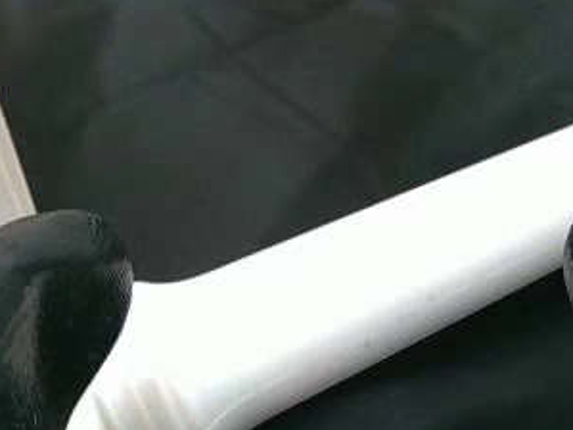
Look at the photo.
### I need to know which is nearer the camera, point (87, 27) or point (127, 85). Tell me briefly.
Going with point (127, 85).

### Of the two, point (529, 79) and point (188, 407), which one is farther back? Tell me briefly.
Point (529, 79), by depth.

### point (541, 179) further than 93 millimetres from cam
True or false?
true

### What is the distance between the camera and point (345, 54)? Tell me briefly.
331 millimetres, roughly.

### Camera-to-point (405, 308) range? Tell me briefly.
Around 182 millimetres.

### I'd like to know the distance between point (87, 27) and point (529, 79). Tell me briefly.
Roughly 234 millimetres.

